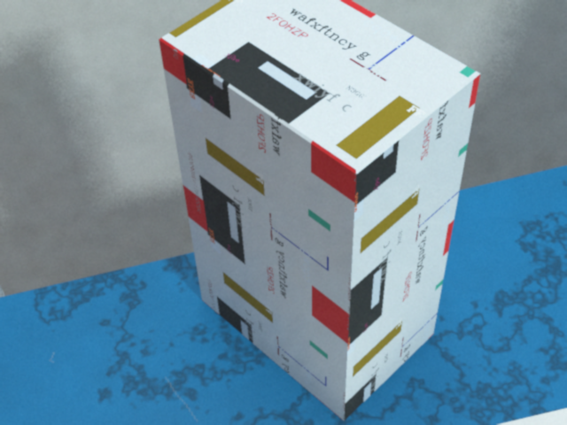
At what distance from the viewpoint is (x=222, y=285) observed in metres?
0.422

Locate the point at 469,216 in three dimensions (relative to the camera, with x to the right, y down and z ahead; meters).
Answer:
(0.097, 0.002, 0.483)

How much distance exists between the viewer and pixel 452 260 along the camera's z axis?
0.466 m

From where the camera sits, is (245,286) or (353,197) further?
(245,286)

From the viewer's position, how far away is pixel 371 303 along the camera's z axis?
0.356 metres

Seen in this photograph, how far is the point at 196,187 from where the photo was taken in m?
0.379

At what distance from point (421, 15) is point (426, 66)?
454 mm

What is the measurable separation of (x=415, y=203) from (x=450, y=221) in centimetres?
4.2

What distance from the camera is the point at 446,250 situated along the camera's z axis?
1.267ft

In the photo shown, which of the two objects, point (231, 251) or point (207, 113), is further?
point (231, 251)

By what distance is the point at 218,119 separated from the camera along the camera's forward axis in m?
0.330

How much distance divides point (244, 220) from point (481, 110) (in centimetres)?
54.0

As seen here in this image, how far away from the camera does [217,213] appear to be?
37.9 cm

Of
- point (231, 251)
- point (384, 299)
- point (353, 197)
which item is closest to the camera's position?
point (353, 197)

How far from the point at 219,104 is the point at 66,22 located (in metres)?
0.378

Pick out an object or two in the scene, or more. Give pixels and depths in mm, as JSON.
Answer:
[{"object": "box", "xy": [319, 181], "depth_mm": 304}]

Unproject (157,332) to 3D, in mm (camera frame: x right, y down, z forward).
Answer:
(-60, 57, 443)

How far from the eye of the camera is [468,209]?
48.6 centimetres
